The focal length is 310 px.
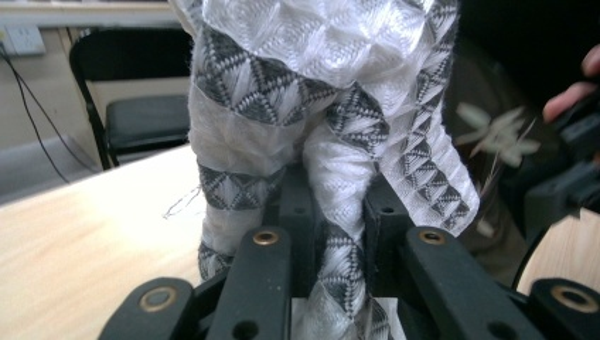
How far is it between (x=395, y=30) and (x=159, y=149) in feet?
3.60

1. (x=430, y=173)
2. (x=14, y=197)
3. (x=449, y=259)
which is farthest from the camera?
(x=14, y=197)

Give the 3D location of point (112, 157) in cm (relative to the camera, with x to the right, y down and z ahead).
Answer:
(-61.5, -4.1, 99.9)

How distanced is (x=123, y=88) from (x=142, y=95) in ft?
0.23

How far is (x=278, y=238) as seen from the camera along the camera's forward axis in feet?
0.23

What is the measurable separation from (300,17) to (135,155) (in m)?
1.11

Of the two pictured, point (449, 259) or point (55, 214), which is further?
point (55, 214)

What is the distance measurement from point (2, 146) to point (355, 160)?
1529 millimetres

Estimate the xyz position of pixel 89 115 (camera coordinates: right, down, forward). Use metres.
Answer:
(-0.667, -0.174, 0.965)

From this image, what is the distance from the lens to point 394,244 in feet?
0.25

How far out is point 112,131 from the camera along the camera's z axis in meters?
1.02

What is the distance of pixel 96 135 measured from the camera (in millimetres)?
997

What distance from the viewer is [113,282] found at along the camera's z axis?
294 millimetres

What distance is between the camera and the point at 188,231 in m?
0.36

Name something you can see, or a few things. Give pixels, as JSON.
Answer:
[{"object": "cloth", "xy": [319, 85]}]

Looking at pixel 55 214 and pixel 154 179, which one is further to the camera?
pixel 154 179

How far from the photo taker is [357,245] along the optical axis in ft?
0.27

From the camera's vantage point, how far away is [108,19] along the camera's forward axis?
3.950ft
